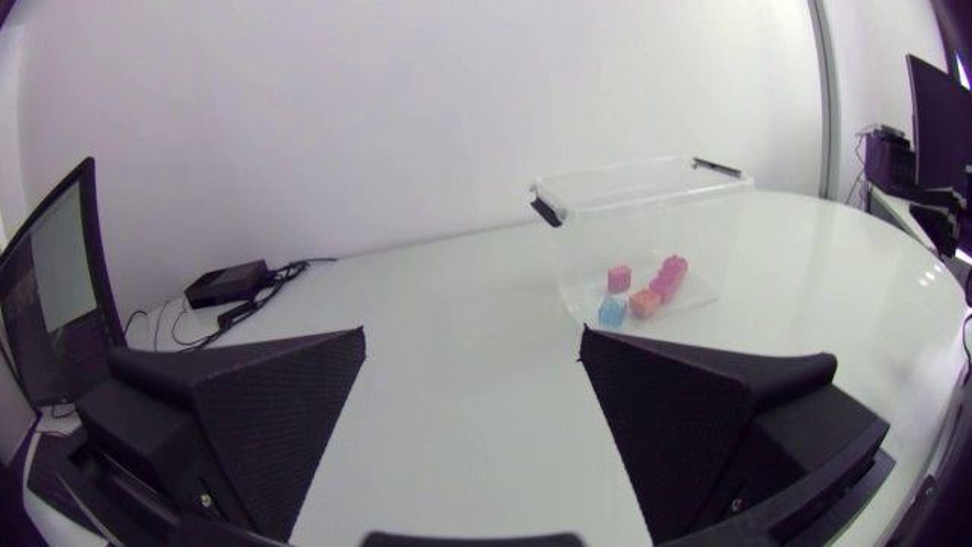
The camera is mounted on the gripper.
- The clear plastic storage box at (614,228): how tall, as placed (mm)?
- 179 mm
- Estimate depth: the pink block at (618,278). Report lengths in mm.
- 374 mm
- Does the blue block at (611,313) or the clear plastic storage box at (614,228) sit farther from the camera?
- the blue block
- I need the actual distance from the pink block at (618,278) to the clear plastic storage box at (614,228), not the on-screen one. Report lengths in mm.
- 70 mm
